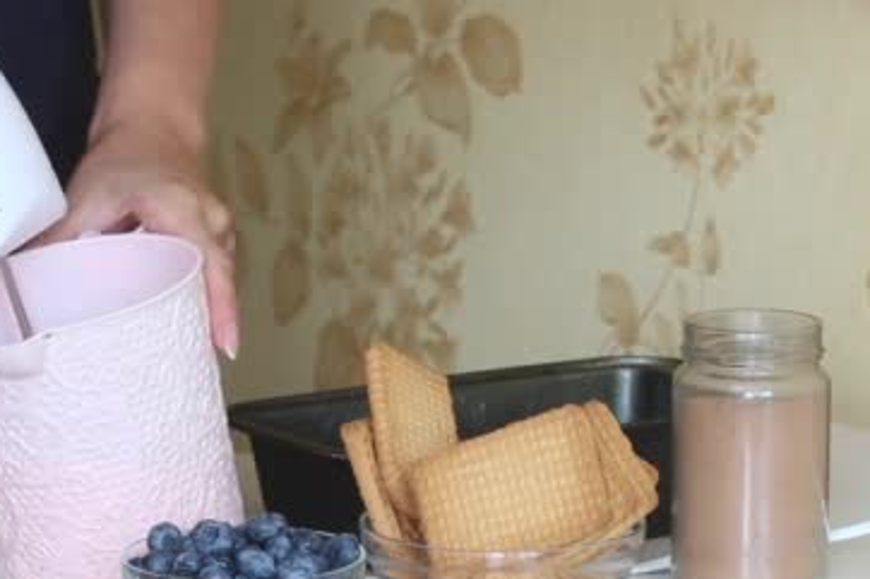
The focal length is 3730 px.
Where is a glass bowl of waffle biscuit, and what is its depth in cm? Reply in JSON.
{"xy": [493, 508], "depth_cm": 172.2}
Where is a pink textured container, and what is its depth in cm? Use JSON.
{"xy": [85, 407], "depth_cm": 174.7}
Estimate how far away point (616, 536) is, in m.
1.711
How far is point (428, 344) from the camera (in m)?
2.545
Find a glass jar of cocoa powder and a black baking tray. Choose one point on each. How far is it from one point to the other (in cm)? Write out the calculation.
Glass jar of cocoa powder: at (751, 457), depth ≈ 174.5 cm
Black baking tray: at (479, 409), depth ≈ 200.8 cm
Gap in the image plane ≈ 11.2 cm
Depth gap = 200.8 - 174.5 = 26.3 cm
Straight-line distance = sqrt(gap in the image plane^2 + depth gap^2) = sqrt(11.2^2 + 26.3^2) = 28.6 cm
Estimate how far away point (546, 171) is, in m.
2.372
